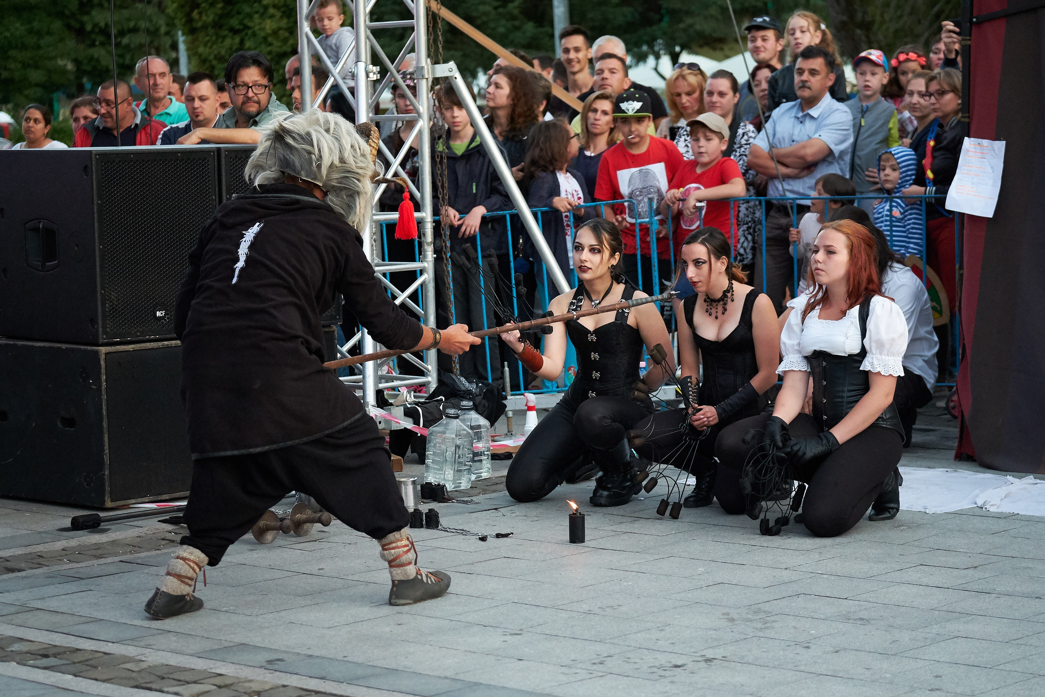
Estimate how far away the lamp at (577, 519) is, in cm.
730.9
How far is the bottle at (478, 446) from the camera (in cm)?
871.2
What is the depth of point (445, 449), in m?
8.465
